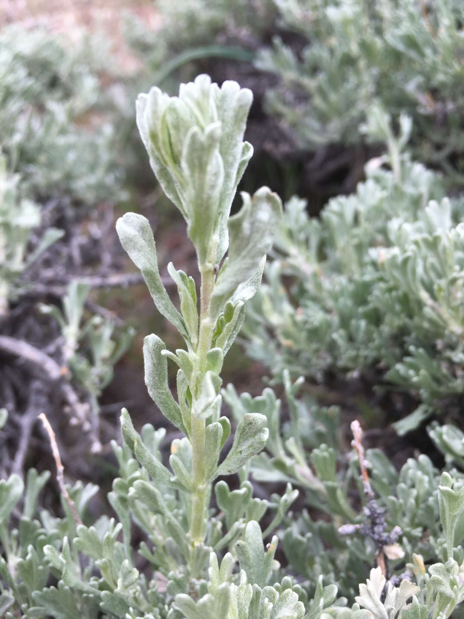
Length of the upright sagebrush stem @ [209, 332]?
I make the upright sagebrush stem @ [209, 332] about 10.9 cm.

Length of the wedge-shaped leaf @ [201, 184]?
I make the wedge-shaped leaf @ [201, 184] about 2.8 cm.

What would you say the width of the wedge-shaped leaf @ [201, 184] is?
Somewhere near 0.7 cm.

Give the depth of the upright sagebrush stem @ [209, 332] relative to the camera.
Around 18.1 cm.

